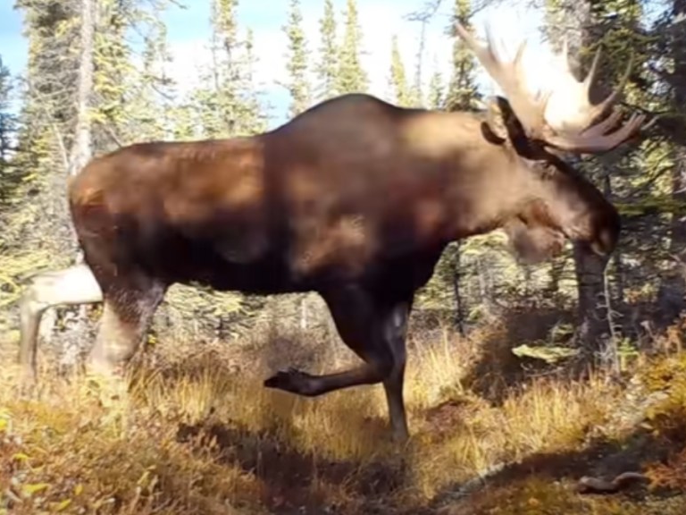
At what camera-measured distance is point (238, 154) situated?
20.3 ft

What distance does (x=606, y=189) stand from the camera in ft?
31.7

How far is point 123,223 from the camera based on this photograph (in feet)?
19.8

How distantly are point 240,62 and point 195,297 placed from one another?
1227 inches

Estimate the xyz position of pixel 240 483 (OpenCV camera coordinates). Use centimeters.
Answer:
(-59, 131, 563)

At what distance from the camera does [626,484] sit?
4.15 metres

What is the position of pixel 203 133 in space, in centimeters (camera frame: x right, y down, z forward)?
(-496, -439, 3454)

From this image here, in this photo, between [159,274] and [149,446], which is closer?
[149,446]

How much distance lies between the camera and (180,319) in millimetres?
18416

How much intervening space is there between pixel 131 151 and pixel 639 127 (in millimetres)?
3308

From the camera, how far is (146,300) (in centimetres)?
611

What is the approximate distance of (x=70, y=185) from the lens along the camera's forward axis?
20.7ft

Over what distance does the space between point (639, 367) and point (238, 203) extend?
107 inches

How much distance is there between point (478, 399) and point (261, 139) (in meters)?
3.45

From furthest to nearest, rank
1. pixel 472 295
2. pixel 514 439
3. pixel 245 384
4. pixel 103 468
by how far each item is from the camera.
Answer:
pixel 472 295 → pixel 245 384 → pixel 514 439 → pixel 103 468

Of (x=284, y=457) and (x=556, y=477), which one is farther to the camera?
(x=284, y=457)

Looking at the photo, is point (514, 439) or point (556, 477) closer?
point (556, 477)

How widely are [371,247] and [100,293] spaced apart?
1.83 m

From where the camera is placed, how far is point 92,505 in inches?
153

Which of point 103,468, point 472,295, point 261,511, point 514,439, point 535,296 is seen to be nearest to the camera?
point 103,468

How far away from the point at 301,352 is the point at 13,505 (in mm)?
8278

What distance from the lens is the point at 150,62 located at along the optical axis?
77.3ft

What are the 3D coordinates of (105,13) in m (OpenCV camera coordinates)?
(-4.14, -4.25, 17.02)
